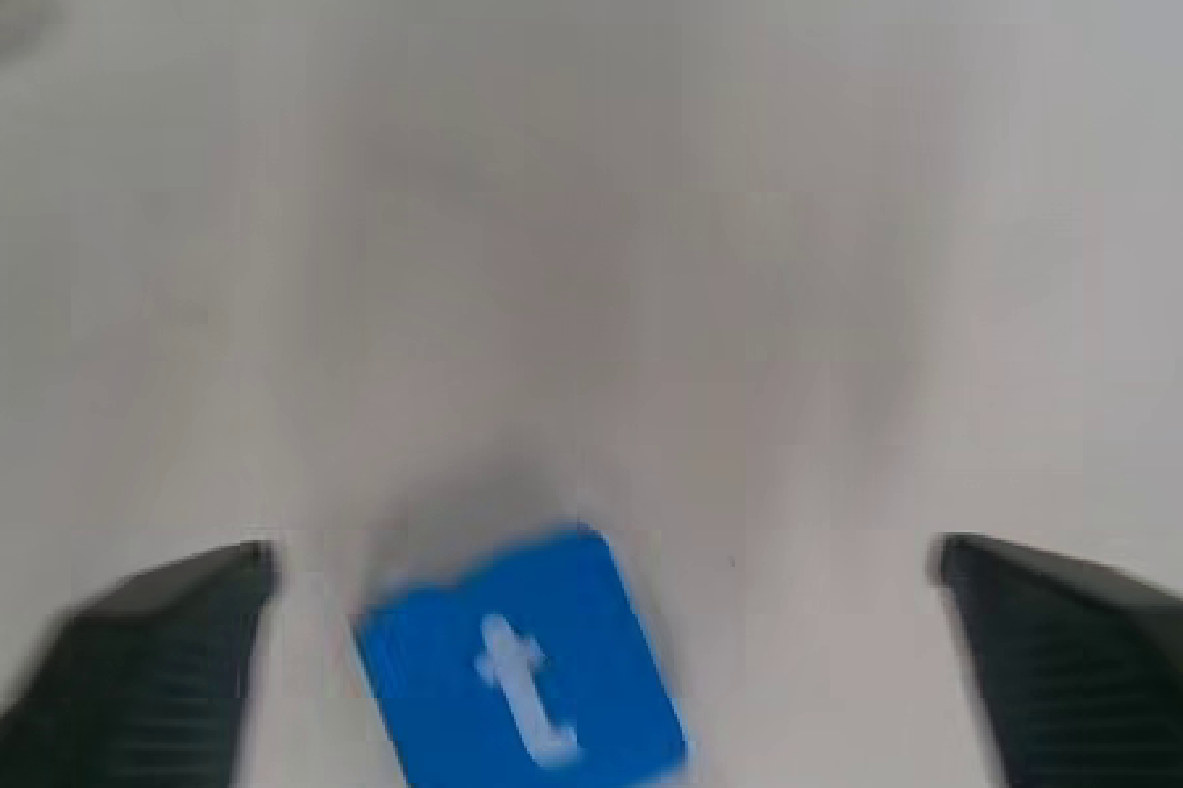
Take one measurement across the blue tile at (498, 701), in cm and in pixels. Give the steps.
Actual size ≈ 3.0 cm
Edges: (396, 743), (645, 642)
Size in pixels = √((645 − 396)² + (743 − 642)²) = 269 px
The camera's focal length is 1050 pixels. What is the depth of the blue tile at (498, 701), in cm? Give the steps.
Distance from the camera = focal length × actual size ÷ size in pixels = 1050 × 3.0 ÷ 269 = 11.7 cm
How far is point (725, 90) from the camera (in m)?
0.153
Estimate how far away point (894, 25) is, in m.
0.156
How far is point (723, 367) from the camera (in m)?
0.144
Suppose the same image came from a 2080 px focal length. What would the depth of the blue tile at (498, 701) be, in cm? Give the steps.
Distance from the camera = focal length × actual size ÷ size in pixels = 2080 × 3.0 ÷ 269 = 23.2 cm
